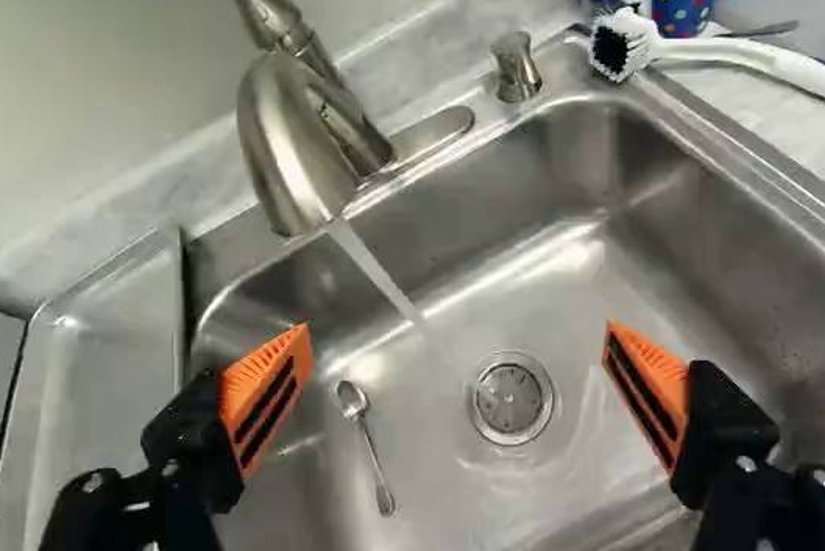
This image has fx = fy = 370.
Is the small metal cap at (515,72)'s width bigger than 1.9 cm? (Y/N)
Y

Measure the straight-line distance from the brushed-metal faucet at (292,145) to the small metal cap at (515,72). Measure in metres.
~0.307 m

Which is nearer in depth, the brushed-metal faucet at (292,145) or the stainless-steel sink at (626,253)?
the brushed-metal faucet

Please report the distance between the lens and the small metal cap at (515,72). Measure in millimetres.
~411 mm

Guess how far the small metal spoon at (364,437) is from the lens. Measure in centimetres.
~50.0 cm

